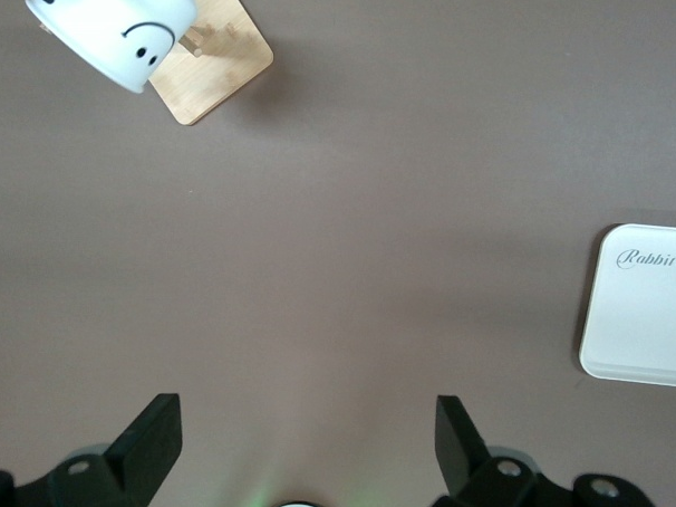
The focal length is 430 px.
Given the spot at (453, 221) and the spot at (161, 32), return the one farther from the camera.
=> spot at (453, 221)
Let me know the depth of the spot at (228, 5). Use centimetres. Round it. Number only.
=> 56
I need to know: is the cup near (115, 28) nearer the camera than the spot at (270, 496) is? True or false?
=> true
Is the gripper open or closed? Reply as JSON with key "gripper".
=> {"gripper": "open"}
Estimate how far from the lens the spot at (319, 370) is. Use centimetres. Round it. Number only.
=> 65
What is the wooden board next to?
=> The wooden board is next to a white cup with a face drawn on it.
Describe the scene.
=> A mostly bare grey-brown surface is seen from above, with two black gripper fingers at the bottom edge. At the top left is a white cup with a simple drawn face, by a light wooden board with pegs. A white, rounded-corner object with dark script lettering is partly in view on the right.
